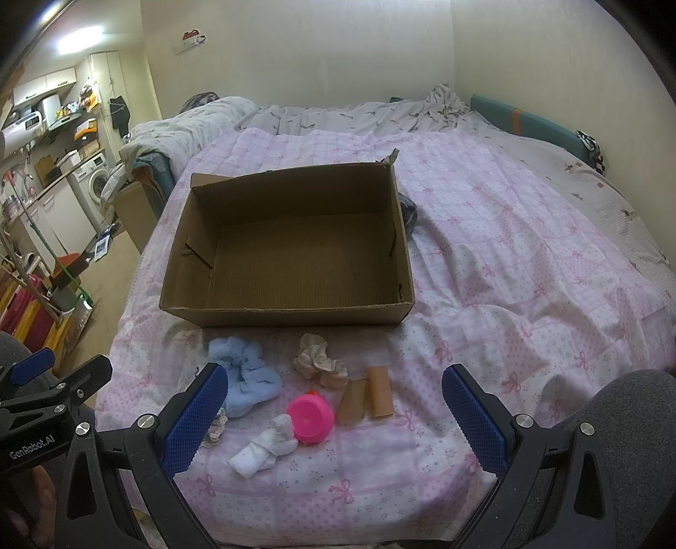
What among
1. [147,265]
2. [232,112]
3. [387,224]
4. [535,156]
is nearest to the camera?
[387,224]

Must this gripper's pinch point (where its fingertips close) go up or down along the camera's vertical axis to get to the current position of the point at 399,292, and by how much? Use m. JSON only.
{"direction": "up", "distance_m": 0.037}

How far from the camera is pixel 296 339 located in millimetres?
304

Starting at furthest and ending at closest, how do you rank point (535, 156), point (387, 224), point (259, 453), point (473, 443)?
point (535, 156) → point (387, 224) → point (259, 453) → point (473, 443)

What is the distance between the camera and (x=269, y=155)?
79.7 cm

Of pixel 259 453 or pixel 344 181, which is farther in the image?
pixel 344 181

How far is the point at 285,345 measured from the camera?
302 millimetres

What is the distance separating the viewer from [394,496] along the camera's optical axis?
0.574 feet

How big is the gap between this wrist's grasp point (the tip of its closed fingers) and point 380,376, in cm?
13.4

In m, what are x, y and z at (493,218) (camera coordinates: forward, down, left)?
(0.424, -0.143, -0.305)

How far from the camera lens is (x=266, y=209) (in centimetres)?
37.7

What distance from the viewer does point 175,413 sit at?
69 mm

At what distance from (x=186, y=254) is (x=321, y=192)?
0.207 metres

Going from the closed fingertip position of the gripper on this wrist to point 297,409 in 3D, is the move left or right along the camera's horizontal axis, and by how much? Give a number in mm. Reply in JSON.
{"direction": "left", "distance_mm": 36}

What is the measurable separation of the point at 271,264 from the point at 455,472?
35.1 cm

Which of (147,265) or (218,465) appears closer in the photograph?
(218,465)

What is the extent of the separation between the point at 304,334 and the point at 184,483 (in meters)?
0.218

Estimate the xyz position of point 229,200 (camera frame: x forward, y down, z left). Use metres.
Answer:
(0.348, -0.137, 0.159)

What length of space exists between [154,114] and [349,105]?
2.999m

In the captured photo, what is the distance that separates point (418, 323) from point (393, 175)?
0.594 ft

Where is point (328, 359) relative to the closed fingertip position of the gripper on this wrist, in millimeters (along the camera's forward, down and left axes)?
(126, 30, 9)

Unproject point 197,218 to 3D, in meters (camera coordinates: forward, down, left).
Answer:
(0.333, -0.109, 0.204)

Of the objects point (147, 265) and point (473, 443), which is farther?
point (147, 265)

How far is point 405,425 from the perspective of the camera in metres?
0.226

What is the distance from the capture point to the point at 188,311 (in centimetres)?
25.8

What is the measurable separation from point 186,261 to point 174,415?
29.9 cm

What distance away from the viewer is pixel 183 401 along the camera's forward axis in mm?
76
